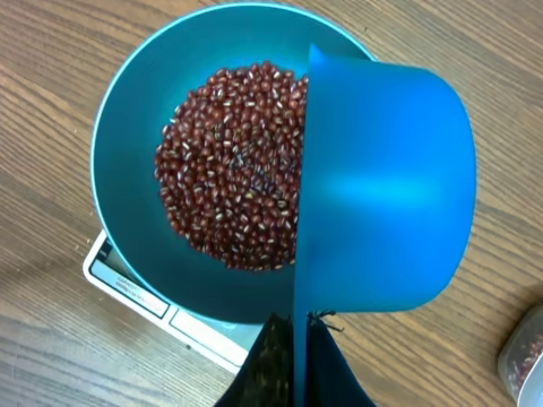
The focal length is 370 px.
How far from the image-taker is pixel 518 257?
0.29 meters

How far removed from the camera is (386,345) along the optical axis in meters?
0.30

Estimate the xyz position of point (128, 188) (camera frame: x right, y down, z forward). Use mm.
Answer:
(-81, -9, 217)

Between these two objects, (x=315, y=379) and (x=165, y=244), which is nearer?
(x=315, y=379)

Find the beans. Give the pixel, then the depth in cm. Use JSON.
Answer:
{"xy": [233, 170], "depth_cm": 24.0}

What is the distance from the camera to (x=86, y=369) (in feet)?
1.04

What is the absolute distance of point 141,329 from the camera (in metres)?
0.31

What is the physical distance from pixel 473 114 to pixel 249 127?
180 mm

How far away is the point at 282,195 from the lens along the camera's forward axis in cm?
24.1

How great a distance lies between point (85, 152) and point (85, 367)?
0.18m

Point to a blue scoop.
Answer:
[386, 192]

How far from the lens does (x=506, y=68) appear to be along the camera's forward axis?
0.898 feet

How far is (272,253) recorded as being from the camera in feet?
0.79

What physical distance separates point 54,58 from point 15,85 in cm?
3.7

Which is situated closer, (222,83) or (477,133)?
(222,83)

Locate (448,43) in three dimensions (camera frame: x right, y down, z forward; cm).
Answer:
(13.9, -12.6, 27.5)

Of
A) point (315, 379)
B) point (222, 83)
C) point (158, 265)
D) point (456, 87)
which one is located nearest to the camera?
point (315, 379)

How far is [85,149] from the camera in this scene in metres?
0.30

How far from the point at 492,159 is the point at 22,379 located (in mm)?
426
